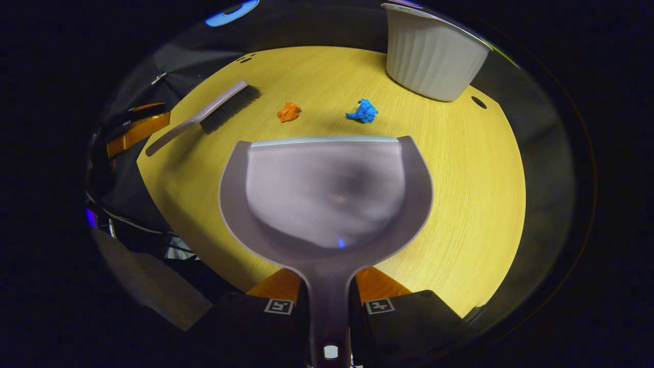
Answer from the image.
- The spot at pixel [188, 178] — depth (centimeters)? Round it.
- 23 centimeters.
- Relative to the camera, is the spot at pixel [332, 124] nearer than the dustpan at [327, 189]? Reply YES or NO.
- NO.
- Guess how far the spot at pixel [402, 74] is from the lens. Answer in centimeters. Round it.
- 22 centimeters.
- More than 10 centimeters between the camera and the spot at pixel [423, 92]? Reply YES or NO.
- YES.
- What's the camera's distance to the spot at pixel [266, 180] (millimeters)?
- 169 millimeters.
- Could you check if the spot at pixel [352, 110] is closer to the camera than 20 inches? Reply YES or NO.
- YES.
